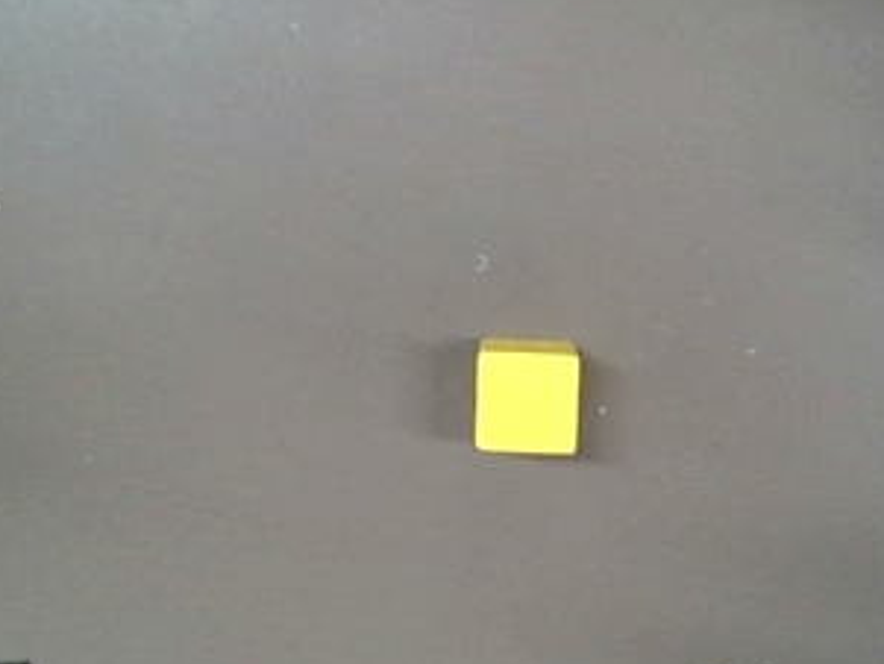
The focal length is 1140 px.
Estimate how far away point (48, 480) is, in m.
0.638
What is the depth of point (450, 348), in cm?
61.4
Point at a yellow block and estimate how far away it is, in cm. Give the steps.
Pixel: (524, 377)
Edges: (475, 394), (575, 398)
Span in the image = sqrt((575 - 475)**2 + (398 - 394)**2) = 100 px
True span ~ 5.0 cm
Distance from the camera = focal length * true span / span in the image = 1140 * 5.0 / 100 = 57.0 cm
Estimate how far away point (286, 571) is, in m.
0.632
